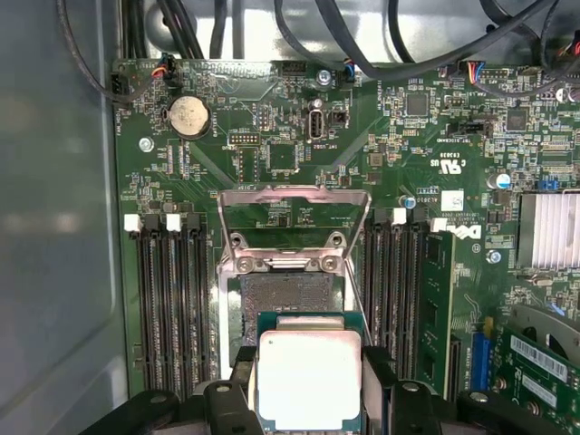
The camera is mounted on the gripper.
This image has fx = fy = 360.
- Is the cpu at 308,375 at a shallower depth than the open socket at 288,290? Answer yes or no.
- yes
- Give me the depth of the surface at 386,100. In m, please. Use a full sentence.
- From the viewpoint of this photo, the surface at 386,100 is 0.197 meters away.
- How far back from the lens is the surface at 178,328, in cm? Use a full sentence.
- Seen from the camera, the surface at 178,328 lies at a depth of 20.1 centimeters.
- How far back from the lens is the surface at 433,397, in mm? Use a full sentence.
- The depth of the surface at 433,397 is 110 millimeters.
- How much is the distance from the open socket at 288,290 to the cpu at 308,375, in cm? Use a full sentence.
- From the open socket at 288,290 to the cpu at 308,375 it is 5.8 centimeters.
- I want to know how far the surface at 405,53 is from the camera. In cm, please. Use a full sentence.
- The surface at 405,53 lies at roughly 19.7 centimeters from the camera.
